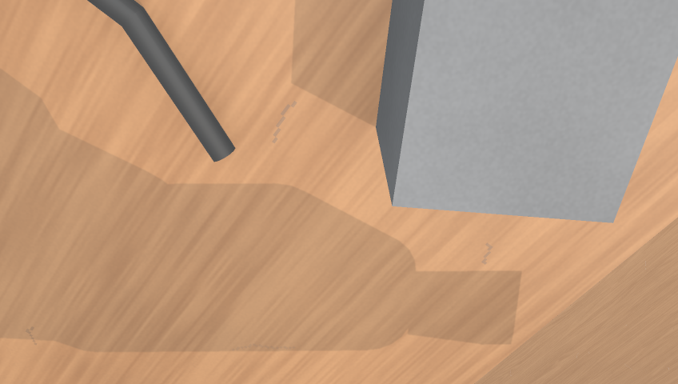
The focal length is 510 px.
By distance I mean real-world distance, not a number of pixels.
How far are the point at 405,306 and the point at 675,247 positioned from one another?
115.9 cm

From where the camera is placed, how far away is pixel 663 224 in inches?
5.01

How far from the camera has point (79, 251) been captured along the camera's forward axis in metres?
0.129

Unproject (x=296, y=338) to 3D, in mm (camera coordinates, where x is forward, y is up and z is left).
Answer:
(143, -41, 12)

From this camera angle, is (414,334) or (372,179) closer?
(372,179)

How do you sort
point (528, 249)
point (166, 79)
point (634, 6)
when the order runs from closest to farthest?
point (634, 6) → point (166, 79) → point (528, 249)

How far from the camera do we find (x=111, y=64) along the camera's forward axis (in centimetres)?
10.8

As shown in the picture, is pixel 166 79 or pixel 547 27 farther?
pixel 166 79

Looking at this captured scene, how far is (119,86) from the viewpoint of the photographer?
0.110 m

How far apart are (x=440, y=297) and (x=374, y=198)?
3.5 cm

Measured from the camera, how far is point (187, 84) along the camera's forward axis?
0.347 feet

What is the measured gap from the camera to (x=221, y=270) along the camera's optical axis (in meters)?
0.132

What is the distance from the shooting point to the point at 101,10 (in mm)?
100

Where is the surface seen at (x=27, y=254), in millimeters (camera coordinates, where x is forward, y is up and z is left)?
(130, -16, 79)

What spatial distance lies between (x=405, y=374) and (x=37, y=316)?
103 millimetres

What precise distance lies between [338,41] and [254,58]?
18mm

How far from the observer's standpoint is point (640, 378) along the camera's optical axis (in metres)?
1.244
